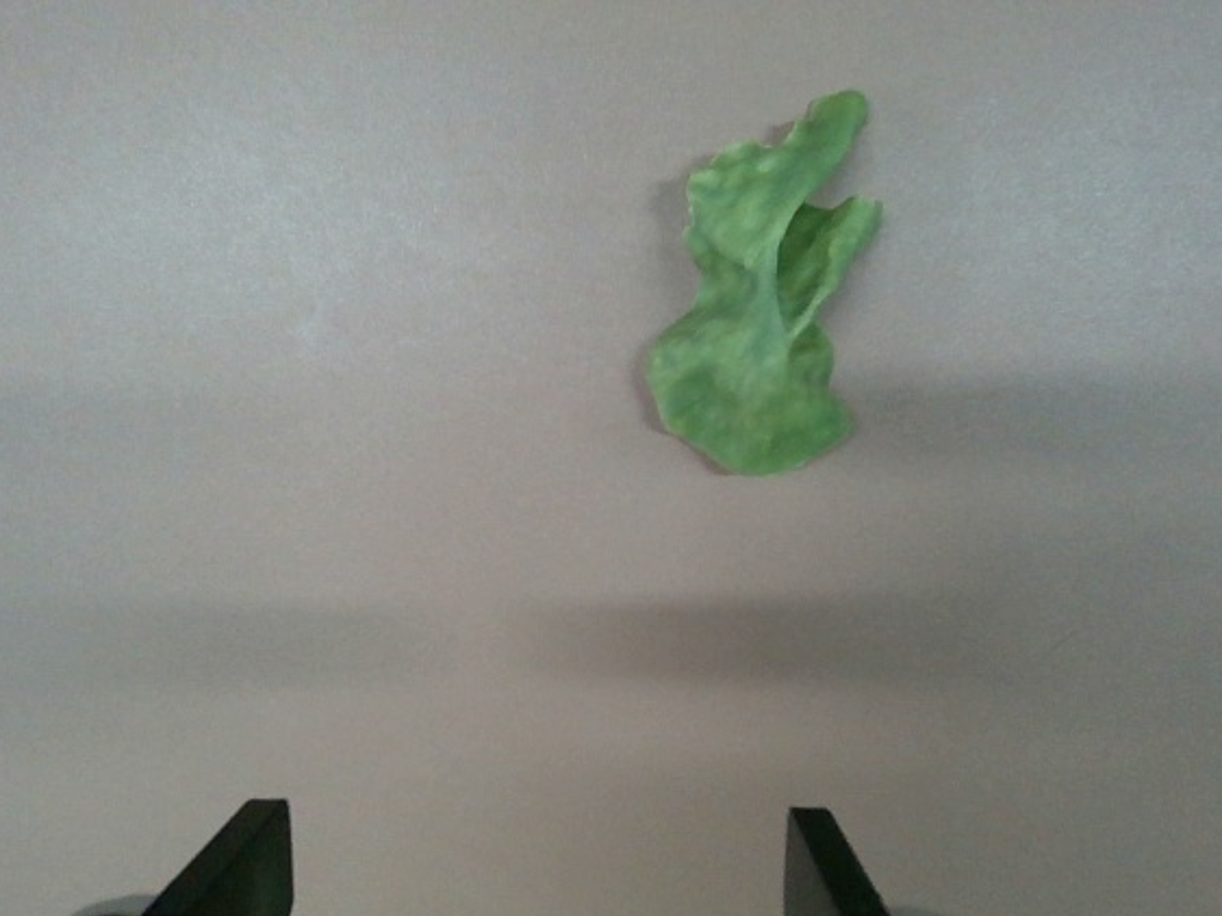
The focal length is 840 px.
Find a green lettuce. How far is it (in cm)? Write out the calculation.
Location: (743, 367)
Edge pixels: (739, 473), (784, 139)
Size in the image = sqrt((784 - 739)^2 + (473 - 139)^2) = 337 px
Physical size ≈ 11.1 cm
Distance = focal length * physical size / size in the image = 840 * 11.1 / 337 = 27.7 cm
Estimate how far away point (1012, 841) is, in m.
0.353
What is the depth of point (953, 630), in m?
0.330
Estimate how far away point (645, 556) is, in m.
0.325
